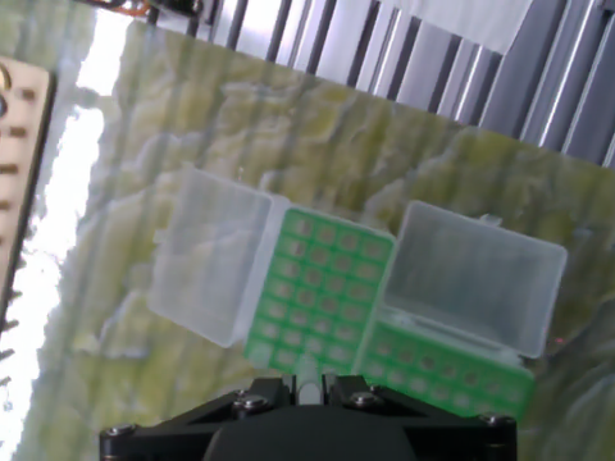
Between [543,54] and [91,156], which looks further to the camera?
[91,156]

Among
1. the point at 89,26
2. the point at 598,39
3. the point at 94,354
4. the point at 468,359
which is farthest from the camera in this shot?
the point at 94,354

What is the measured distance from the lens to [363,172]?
546 millimetres

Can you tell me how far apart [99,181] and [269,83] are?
0.639 feet

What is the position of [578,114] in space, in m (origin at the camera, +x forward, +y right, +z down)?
(0.522, 0.246, -0.105)

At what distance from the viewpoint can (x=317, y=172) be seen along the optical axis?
0.551m

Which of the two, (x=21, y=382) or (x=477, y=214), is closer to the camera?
(x=477, y=214)

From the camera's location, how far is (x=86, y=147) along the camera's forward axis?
574mm

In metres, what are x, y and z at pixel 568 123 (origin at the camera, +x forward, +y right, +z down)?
(0.524, 0.238, -0.097)

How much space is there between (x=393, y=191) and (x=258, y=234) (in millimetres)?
138

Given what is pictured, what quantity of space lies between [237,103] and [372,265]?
0.226 m

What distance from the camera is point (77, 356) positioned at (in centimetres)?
60.3

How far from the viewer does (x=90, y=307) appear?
1.952 feet

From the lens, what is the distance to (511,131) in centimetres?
53.0

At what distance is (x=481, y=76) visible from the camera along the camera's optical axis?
0.527m

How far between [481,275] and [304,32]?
0.282 meters

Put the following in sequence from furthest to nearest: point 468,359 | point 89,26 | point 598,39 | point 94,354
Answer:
point 94,354 → point 89,26 → point 598,39 → point 468,359

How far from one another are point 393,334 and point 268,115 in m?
0.244

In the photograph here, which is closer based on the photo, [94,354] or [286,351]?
[286,351]

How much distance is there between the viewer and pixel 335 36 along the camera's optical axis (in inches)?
21.11

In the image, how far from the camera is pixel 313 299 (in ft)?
1.412

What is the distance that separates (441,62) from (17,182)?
1.395 ft

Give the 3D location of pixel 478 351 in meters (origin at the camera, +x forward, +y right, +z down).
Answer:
(0.426, 0.126, 0.089)
